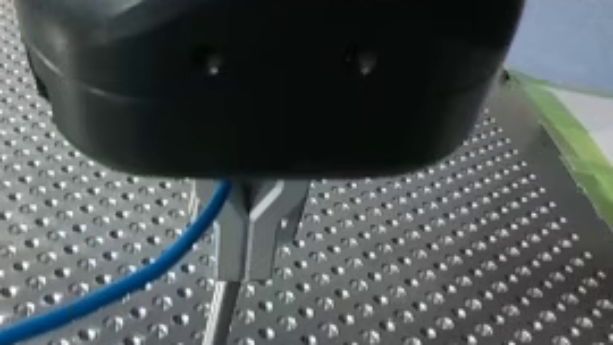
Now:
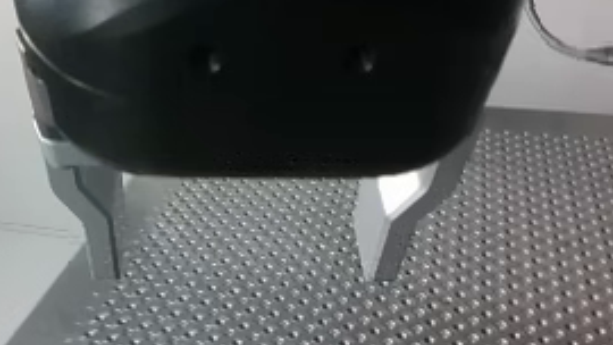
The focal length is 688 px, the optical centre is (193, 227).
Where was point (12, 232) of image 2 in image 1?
out of view
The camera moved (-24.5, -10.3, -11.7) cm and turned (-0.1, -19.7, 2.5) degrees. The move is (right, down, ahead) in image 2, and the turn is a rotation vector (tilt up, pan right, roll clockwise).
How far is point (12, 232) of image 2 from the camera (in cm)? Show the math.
Same point in image 1: out of view, so can't triangulate
Estimated depth ≈ 193.4 cm
